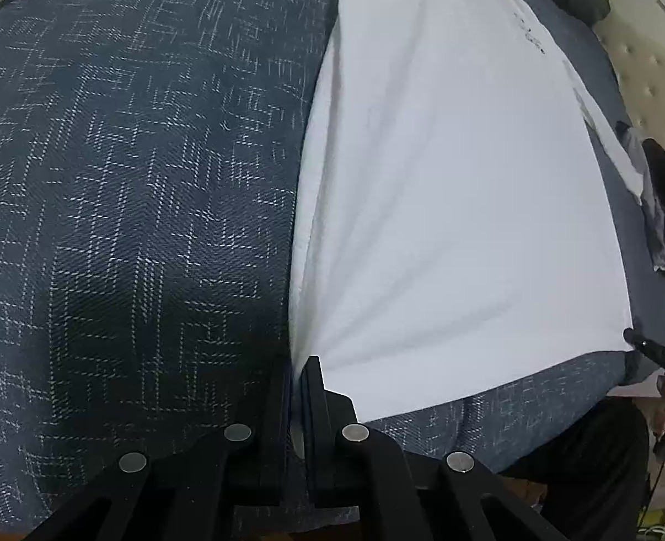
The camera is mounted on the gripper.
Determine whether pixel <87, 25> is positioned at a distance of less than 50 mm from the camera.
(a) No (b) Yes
a

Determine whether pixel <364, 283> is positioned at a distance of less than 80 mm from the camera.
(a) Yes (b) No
b

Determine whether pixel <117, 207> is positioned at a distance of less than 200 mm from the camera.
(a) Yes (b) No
a

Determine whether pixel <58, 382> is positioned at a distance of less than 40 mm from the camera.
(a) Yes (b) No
b

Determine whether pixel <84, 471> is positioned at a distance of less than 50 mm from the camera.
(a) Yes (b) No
b

